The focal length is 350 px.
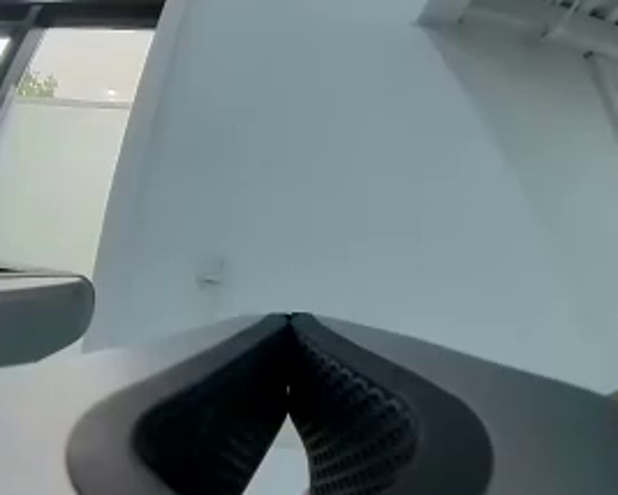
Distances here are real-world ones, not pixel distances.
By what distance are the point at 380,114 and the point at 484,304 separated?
785 millimetres

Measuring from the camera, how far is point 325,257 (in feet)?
3.757

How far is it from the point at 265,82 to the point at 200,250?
2.176ft

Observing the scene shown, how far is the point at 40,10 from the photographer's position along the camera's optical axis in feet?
4.448

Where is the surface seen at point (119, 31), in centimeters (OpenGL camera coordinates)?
(-103.5, 110.8, -148.1)

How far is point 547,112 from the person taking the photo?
1.384 metres

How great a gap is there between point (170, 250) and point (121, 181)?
0.289 meters

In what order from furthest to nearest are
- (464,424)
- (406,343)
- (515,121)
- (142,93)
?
(515,121) → (142,93) → (406,343) → (464,424)

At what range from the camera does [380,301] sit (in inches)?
45.16

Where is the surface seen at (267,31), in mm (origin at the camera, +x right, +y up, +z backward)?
(-169, 871, -1233)

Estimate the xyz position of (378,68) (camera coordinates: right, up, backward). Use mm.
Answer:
(292, 713, -1278)

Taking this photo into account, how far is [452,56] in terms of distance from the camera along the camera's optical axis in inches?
52.90

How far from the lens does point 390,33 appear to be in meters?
1.314

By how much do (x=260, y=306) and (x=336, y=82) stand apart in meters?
0.865

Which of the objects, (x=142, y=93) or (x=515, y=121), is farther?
(x=515, y=121)

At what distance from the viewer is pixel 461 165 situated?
1265 mm

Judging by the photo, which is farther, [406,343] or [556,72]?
[556,72]

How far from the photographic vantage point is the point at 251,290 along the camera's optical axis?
1.102m

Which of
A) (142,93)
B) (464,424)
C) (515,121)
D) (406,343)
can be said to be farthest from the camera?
(515,121)

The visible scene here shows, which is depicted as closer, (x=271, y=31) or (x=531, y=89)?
(x=271, y=31)

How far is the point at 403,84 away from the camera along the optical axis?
128.4 cm

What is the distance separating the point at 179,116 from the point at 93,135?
582 millimetres

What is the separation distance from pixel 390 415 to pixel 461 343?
3.997ft
